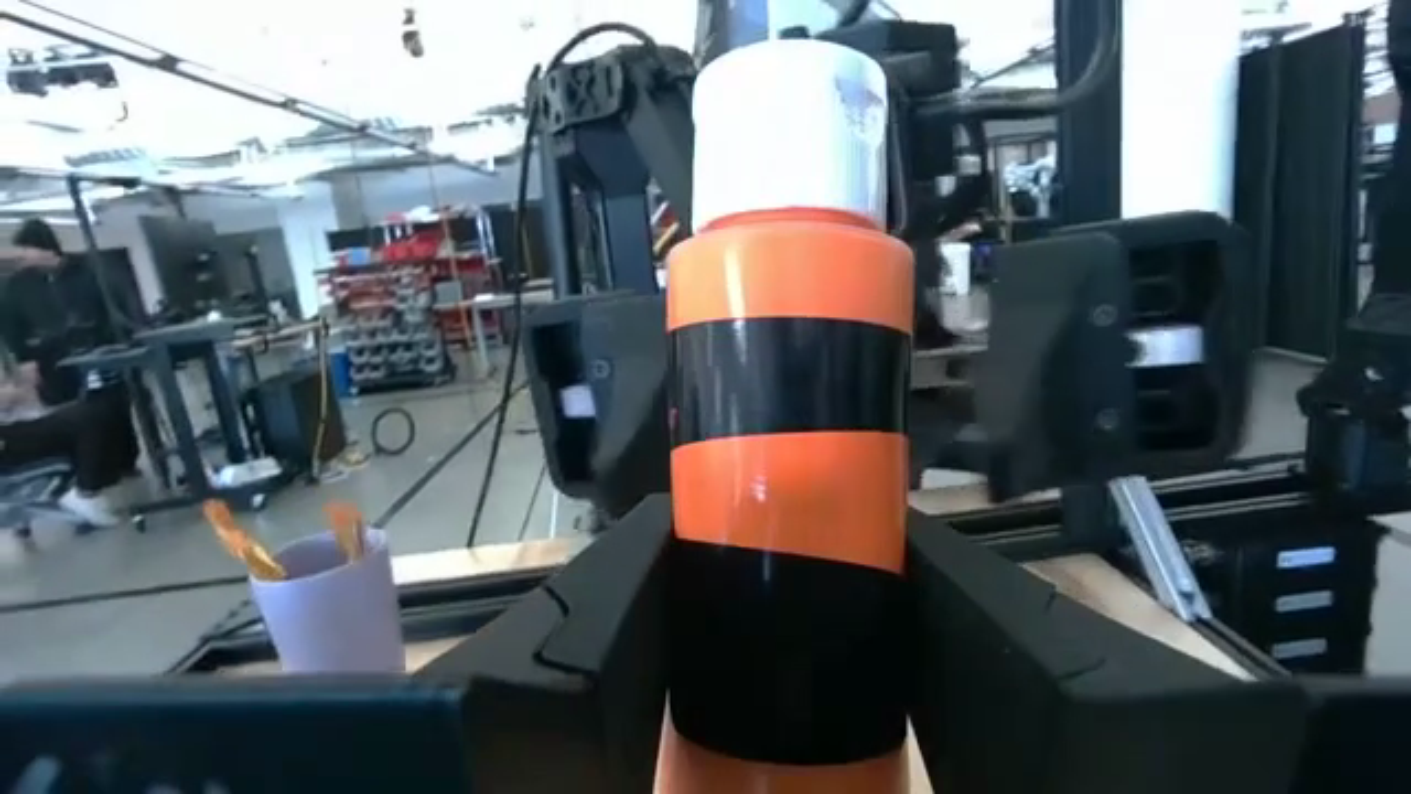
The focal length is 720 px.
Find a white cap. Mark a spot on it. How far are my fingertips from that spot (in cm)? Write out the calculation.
Where the fingertips would meet: at (777, 528), depth ≈ 11.0 cm
White cap: at (790, 91), depth ≈ 8.8 cm
Ahead = object depth - fingertip depth = 8.8 - 11.0 = -2.2 cm
Right of the fingertips ≈ 0.0 cm
Down from the fingertips ≈ -5.7 cm
Total distance = sqrt(ahead^2 + right^2 + down^2) = sqrt((-2.2)^2 + 0.0^2 + (-5.7)^2) = 6.1 cm
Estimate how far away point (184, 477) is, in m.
3.539
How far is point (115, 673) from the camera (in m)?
2.196
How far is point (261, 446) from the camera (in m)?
3.786
